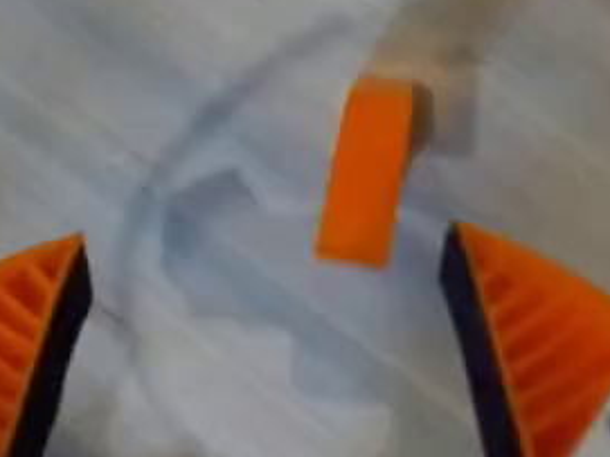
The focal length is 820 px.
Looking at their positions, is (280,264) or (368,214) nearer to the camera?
(368,214)

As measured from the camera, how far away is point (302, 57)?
291mm

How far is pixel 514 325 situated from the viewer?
175 mm

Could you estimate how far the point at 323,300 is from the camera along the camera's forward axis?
12.38 inches

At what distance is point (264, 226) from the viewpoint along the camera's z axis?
309 mm

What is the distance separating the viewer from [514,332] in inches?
6.84

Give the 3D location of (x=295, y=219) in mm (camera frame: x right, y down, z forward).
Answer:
(-4, -3, 307)

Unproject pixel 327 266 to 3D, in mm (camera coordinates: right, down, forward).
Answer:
(8, 14, 310)

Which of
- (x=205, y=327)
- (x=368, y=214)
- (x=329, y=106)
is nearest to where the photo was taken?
(x=368, y=214)

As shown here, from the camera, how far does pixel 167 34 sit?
0.29 m

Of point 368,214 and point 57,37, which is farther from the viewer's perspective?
point 57,37

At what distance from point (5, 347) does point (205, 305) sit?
0.15 metres

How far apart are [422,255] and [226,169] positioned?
0.08 meters

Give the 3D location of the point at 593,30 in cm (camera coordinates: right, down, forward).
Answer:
(9.4, -6.5, 27.9)

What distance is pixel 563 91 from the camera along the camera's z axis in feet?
0.93

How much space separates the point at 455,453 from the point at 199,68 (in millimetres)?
177

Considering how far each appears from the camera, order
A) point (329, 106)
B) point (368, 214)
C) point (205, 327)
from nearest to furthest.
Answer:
1. point (368, 214)
2. point (329, 106)
3. point (205, 327)

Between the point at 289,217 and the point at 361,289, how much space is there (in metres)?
0.04

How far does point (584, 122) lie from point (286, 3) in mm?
109

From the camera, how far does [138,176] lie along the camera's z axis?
31.0 cm

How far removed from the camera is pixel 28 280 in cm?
18.0

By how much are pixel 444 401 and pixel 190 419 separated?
0.10 meters

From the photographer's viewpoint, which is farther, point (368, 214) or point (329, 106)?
point (329, 106)
